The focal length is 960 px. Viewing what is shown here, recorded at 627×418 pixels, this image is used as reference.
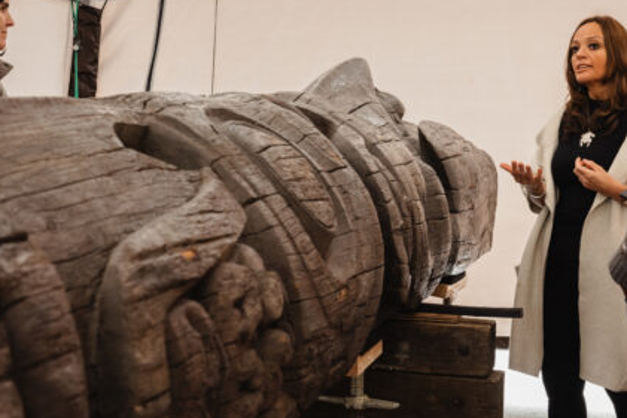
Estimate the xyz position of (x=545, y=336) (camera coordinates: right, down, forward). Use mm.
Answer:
(790, 434, 3370)

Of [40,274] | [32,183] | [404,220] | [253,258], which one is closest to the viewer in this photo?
[40,274]

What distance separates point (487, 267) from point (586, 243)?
2711 millimetres

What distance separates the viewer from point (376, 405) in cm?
264

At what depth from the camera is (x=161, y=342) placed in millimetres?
1275

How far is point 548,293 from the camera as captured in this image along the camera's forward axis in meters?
3.33

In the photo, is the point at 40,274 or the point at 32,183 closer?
the point at 40,274

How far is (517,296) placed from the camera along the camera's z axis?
3.39 m

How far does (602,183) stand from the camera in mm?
2915

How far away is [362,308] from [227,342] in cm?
75

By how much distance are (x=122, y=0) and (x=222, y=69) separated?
2.84 ft

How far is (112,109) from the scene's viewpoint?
1.74m

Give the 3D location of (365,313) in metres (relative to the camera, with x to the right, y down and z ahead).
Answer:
(0.12, 0.23, 2.19)

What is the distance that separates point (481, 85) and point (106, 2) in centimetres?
253

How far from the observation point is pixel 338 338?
1.98 metres

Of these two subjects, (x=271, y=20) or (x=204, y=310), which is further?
(x=271, y=20)

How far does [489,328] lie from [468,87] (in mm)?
3274

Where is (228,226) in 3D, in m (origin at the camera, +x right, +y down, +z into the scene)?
(-0.13, 0.03, 1.50)

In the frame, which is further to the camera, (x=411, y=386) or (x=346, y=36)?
(x=346, y=36)

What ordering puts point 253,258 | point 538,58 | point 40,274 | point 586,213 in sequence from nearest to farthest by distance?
point 40,274, point 253,258, point 586,213, point 538,58

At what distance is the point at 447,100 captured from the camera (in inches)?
234

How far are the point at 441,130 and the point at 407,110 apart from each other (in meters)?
2.80

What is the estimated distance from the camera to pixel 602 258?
314 centimetres
